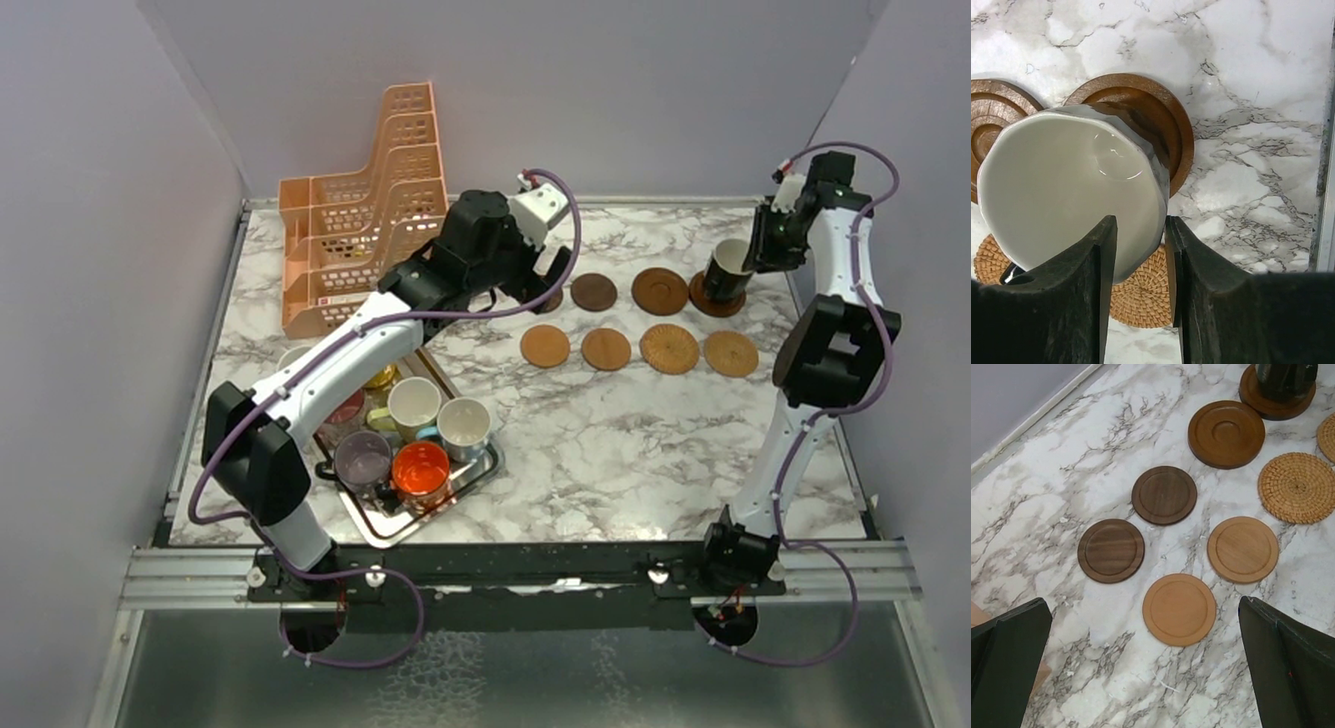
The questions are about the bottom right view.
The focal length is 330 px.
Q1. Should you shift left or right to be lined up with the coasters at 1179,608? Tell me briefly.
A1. Going by the photo, right.

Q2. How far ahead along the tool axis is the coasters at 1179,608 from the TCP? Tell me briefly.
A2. Something like 13.4 cm.

